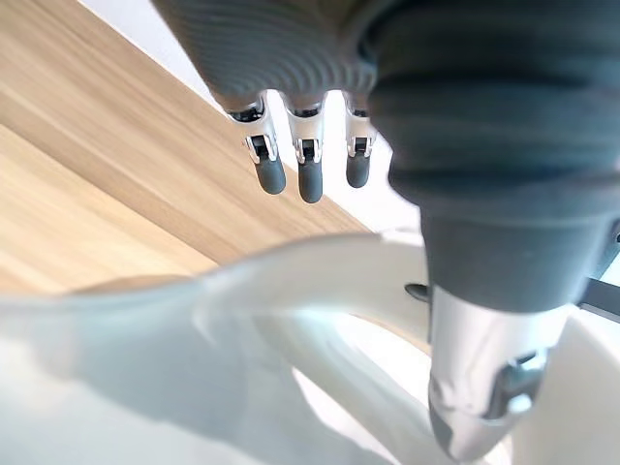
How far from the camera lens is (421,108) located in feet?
0.151

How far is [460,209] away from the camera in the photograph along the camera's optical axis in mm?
49

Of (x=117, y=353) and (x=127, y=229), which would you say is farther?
(x=127, y=229)

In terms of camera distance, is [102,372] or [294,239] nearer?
[102,372]

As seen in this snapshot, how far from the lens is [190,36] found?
67mm

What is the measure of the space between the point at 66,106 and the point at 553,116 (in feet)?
0.571

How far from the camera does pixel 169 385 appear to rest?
11.4cm

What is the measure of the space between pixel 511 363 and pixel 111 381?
0.100 meters

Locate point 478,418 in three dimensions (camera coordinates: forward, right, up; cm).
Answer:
(7.3, 4.0, -4.4)

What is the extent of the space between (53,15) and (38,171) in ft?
0.228

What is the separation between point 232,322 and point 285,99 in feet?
0.328

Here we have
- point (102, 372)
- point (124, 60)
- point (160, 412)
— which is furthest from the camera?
point (124, 60)

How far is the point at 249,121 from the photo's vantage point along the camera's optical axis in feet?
0.365

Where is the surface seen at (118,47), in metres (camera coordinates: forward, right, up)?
(0.132, -0.091, 0.087)

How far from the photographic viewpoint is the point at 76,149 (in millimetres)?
130

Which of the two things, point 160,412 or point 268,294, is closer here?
point 160,412

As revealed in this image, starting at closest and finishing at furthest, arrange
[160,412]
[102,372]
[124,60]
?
[102,372] < [160,412] < [124,60]

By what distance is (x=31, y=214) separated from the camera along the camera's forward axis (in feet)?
0.374

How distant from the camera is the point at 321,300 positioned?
16.7cm

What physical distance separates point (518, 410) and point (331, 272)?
0.104 metres

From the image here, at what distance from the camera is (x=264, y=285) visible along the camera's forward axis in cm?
15.5

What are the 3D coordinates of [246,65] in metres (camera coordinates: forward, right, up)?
(0.075, -0.019, 0.045)

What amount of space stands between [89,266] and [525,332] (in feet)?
0.488
